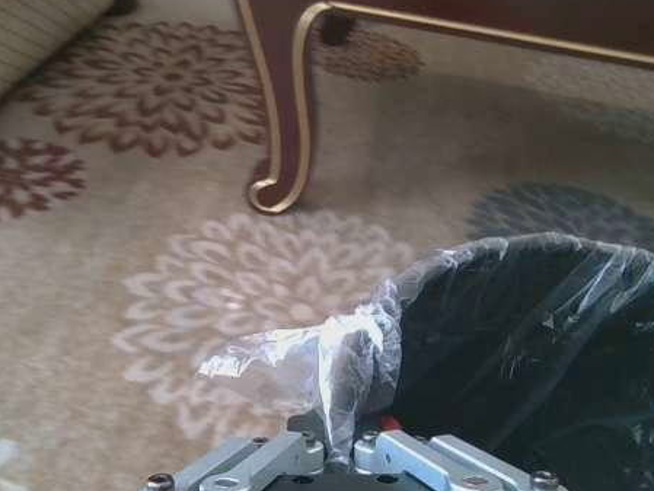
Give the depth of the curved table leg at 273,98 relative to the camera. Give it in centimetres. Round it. Estimated at 77 cm.
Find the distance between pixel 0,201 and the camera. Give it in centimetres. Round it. That's 82 cm.
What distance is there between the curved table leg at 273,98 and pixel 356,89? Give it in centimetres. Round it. About 52 cm, straight-line.
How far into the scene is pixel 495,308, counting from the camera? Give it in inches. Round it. Pixel 495,308 sits about 9 in away.
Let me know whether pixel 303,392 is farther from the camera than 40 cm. No
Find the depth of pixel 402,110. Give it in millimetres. The depth is 1209 mm.
